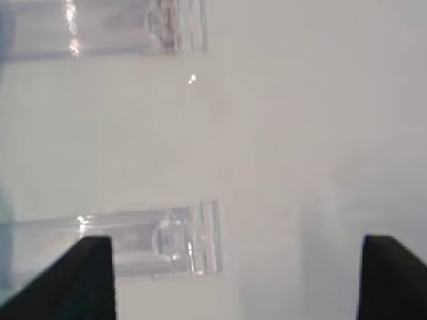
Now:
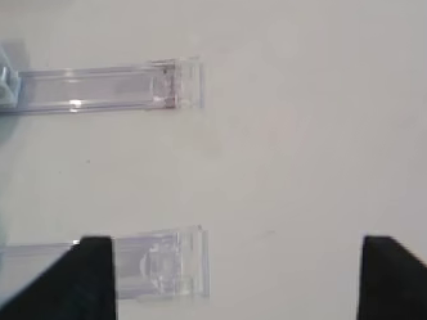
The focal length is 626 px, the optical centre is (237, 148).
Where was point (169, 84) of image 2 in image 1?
[166, 20]
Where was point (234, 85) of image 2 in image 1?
[240, 17]
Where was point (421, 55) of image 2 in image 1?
out of view
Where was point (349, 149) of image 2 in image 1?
[366, 101]
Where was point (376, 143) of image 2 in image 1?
[396, 93]
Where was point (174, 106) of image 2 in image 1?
[173, 49]
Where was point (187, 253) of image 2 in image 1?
[198, 227]
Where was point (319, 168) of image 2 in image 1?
[334, 126]
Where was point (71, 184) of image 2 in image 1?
[71, 149]
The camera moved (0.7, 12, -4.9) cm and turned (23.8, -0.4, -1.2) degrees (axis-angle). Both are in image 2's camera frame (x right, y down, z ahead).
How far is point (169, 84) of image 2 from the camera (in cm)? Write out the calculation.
Match in image 1: (166, 20)
Lens distortion: small
Without the rotation = (166, 20) rotated by (-23.8, 0.4, 1.2) degrees = (170, 282)
Parallax in y = 282 − 84 = 198 px
Pixels from centre = 282 − 148 = 134 px
Depth = (focal length × move down − pixels from centre × move ahead) / parallax = (626 × 12 − 134 × (-4.9)) / 198 = (7512 − (-656.6)) / 198 = 8168.6 / 198 = 41.3 cm
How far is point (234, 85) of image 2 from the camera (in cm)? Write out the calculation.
Match in image 1: (240, 17)
Lens distortion: small
Without the rotation = (240, 17) rotated by (-23.8, 0.4, 1.2) degrees = (244, 281)
Parallax in y = 281 − 85 = 196 px
Pixels from centre = 281 − 148 = 133 px
Depth = (focal length × move down − pixels from centre × move ahead) / parallax = (626 × 12 − 133 × (-4.9)) / 196 = (7512 − (-651.7)) / 196 = 8163.7 / 196 = 41.7 cm
